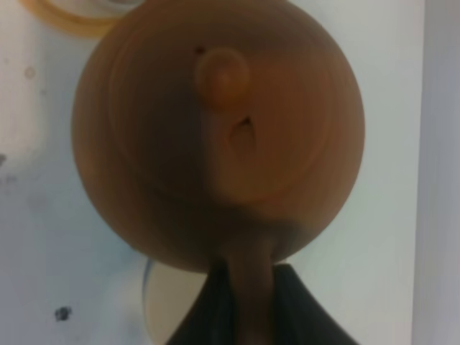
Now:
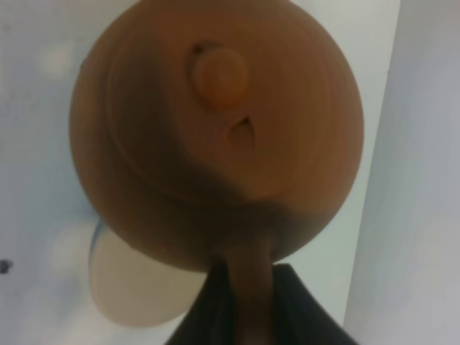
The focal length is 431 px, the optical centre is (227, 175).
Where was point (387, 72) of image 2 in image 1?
[421, 75]
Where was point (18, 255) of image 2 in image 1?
[76, 300]
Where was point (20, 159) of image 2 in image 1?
[69, 210]
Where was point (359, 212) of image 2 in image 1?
[411, 220]
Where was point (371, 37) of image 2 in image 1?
[399, 43]
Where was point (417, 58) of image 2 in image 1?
[452, 56]
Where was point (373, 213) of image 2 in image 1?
[428, 220]
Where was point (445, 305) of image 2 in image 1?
out of view
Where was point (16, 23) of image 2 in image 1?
[54, 87]
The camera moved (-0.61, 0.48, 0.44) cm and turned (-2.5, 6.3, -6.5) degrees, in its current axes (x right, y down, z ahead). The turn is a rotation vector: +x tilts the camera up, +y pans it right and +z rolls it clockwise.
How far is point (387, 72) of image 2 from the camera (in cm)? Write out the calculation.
In image 1: (421, 75)
Lens distortion: small
Without the rotation = (421, 75) rotated by (2.5, -6.3, 6.5) degrees = (379, 79)
Disparity in x = 379 - 387 = -8 px, too small to triangulate
Estimated depth ~ 38.6 cm
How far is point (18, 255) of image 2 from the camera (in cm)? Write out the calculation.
In image 1: (76, 300)
Lens distortion: small
Without the rotation = (76, 300) rotated by (2.5, -6.3, 6.5) degrees = (10, 264)
Disparity in y = 264 - 255 = 9 px, too small to triangulate
Estimated depth ~ 19.7 cm
